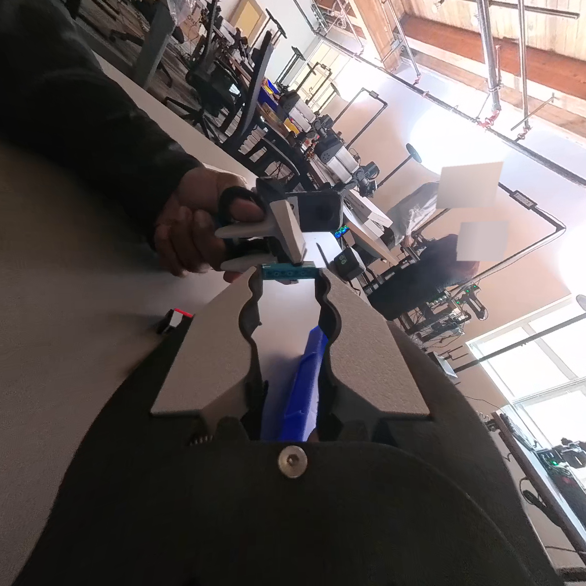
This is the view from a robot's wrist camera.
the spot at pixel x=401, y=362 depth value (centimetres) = 7.8
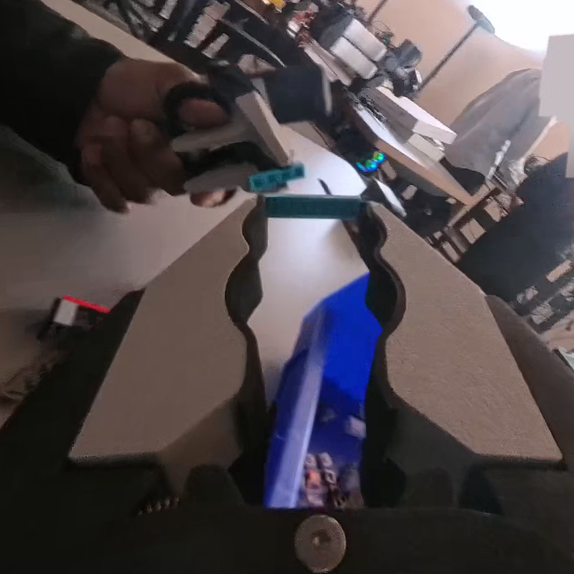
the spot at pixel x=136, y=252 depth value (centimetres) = 32.8
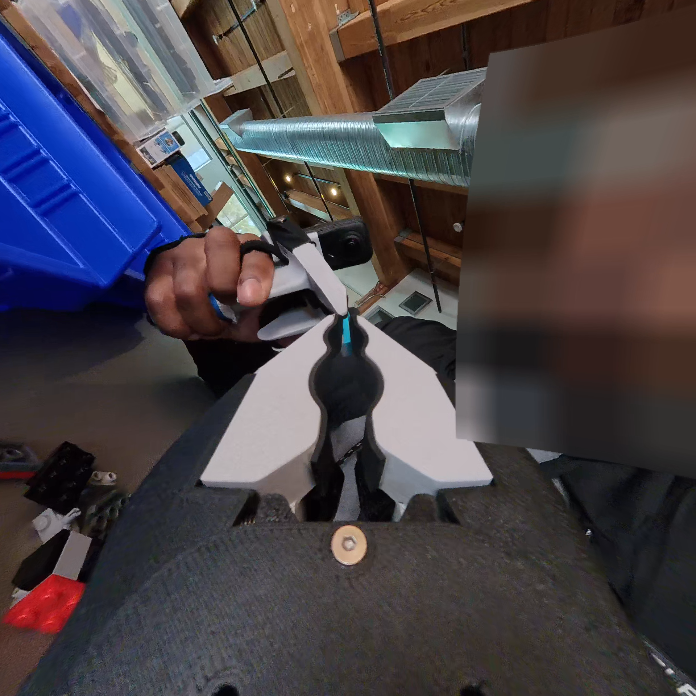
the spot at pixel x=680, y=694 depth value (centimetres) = 17.9
